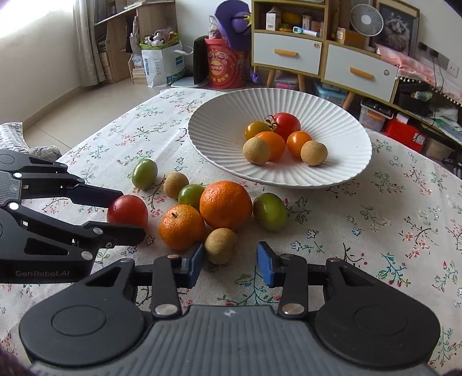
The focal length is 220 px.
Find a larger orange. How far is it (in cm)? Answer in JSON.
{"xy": [225, 205], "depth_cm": 15.6}
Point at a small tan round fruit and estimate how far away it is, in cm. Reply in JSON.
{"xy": [220, 243], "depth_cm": 14.5}
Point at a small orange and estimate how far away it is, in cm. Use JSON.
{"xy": [182, 227], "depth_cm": 15.3}
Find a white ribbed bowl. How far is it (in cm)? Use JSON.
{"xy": [217, 124], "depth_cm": 24.6}
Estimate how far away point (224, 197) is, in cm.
15.7
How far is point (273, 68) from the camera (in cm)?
99.7
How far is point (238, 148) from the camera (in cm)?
23.0
